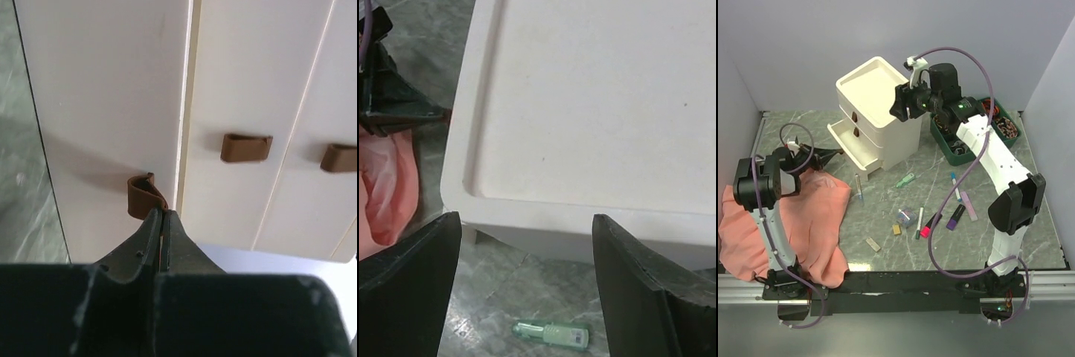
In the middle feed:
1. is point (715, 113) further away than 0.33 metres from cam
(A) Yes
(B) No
(B) No
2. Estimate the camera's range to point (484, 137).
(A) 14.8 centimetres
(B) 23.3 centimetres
(B) 23.3 centimetres
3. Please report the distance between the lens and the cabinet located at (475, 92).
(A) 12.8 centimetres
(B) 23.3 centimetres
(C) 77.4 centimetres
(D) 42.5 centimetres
(B) 23.3 centimetres
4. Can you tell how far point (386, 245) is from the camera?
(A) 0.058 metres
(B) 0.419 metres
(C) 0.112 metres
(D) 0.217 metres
(B) 0.419 metres
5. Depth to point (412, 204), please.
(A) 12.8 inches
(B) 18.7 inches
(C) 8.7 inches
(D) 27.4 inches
(B) 18.7 inches
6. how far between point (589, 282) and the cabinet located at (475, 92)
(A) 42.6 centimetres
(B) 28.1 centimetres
(B) 28.1 centimetres
